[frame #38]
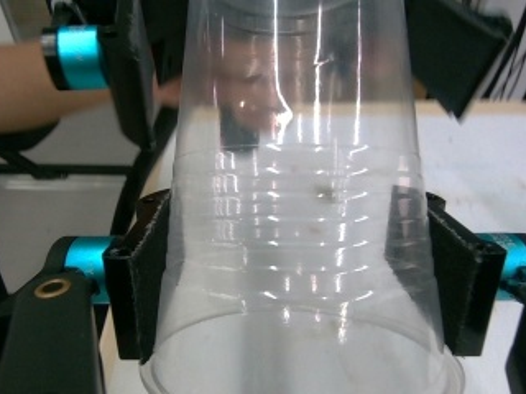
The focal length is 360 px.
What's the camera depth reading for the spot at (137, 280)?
approx. 70 millimeters
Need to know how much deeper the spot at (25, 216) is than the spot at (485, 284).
approx. 1301 millimeters
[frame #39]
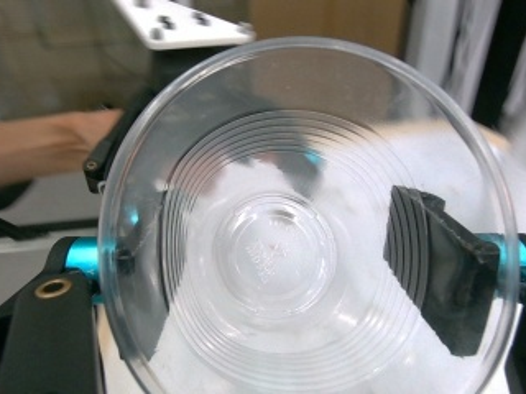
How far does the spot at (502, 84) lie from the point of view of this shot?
approx. 1294 millimeters
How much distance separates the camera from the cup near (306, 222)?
approx. 130 millimeters
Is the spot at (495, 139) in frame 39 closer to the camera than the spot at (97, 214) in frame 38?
yes
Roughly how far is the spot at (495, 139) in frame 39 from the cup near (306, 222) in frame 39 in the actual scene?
approx. 549 millimeters
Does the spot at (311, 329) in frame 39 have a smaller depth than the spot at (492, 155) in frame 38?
yes
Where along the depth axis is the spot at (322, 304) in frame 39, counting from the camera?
approx. 119 millimeters
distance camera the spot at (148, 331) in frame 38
approx. 75 millimeters
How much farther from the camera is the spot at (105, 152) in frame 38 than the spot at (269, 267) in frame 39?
1603 millimeters
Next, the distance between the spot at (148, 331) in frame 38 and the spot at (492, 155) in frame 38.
approx. 462 millimeters
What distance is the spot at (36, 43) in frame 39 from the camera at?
approx. 1861 millimeters
